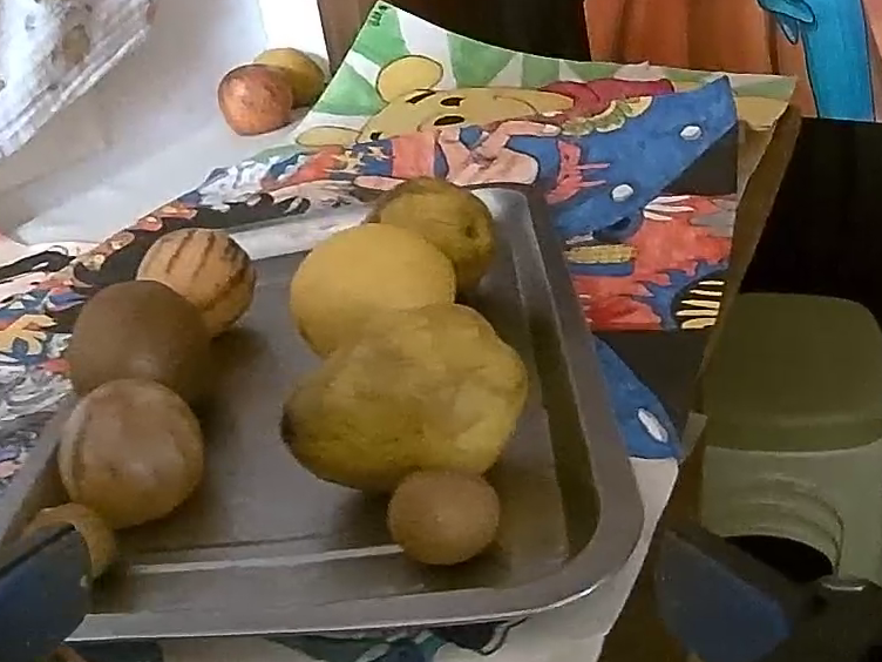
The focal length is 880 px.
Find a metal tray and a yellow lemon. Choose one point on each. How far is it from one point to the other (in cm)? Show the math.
Metal tray: pixel (293, 551), depth ≈ 25.4 cm
Yellow lemon: pixel (372, 275), depth ≈ 31.8 cm
Offset across the image ≈ 8.8 cm
Depth offset = 31.8 - 25.4 = 6.4 cm
Straight-line distance = √(offset across the image² + depth offset²) = √(8.8² + 6.4²) = 10.9 cm
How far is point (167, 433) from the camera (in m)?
0.273
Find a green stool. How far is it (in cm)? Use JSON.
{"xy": [798, 404], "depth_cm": 68.8}
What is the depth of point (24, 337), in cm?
42.8
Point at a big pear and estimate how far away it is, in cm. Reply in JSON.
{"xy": [411, 398], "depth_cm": 24.3}
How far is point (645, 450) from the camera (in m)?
0.263
